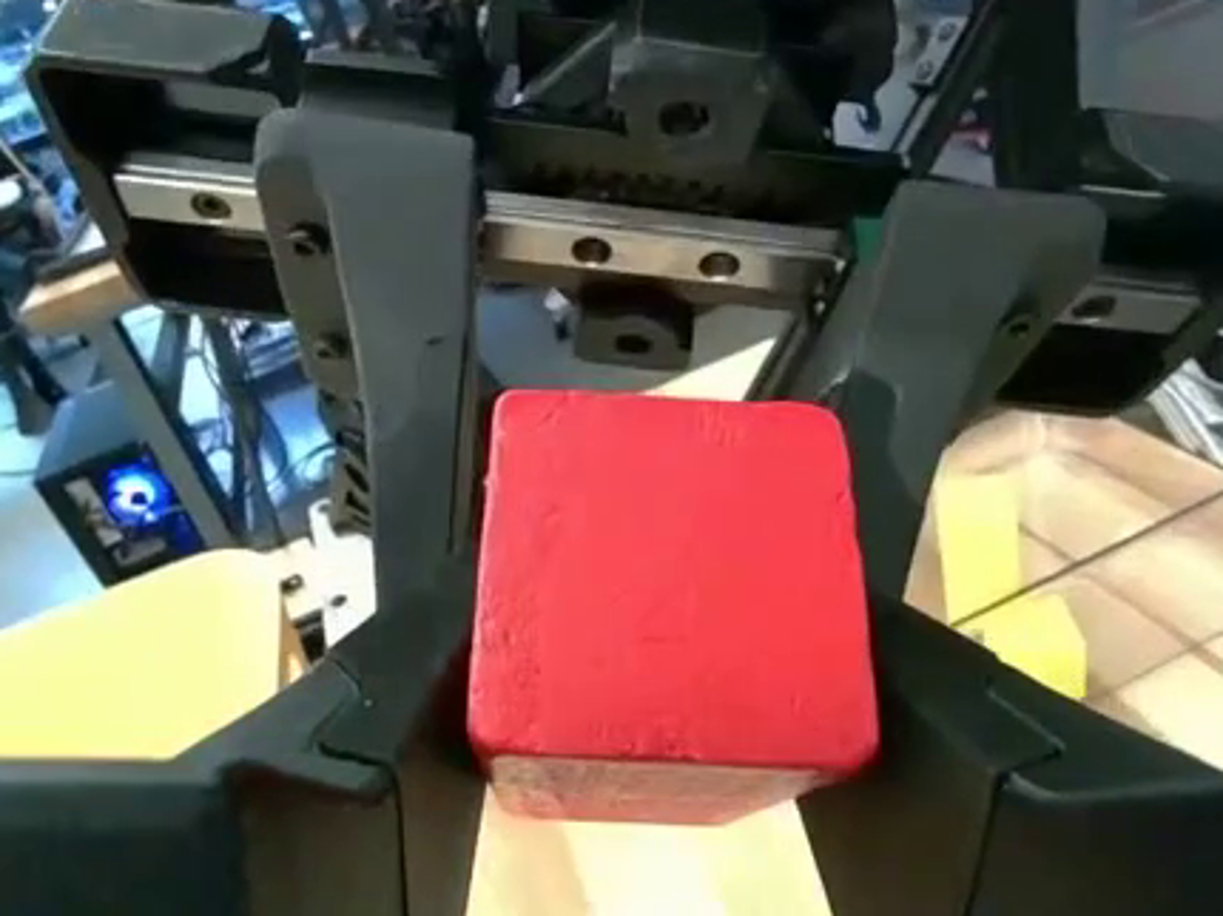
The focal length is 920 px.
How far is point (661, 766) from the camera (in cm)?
7.0
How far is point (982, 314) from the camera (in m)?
0.12
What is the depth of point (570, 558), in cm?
7.5
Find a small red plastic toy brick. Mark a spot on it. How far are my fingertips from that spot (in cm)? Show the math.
Where the fingertips would meet: at (634, 582), depth: about 11.0 cm
Small red plastic toy brick: at (669, 644), depth: about 7.2 cm
Ahead = object depth - fingertip depth = 7.2 - 11.0 = -3.8 cm
Right of the fingertips: about -0.1 cm
Down from the fingertips: about -0.2 cm
Straight-line distance = sqrt(ahead^2 + right^2 + down^2) = sqrt((-3.8)^2 + (-0.1)^2 + (-0.2)^2) = 3.8 cm
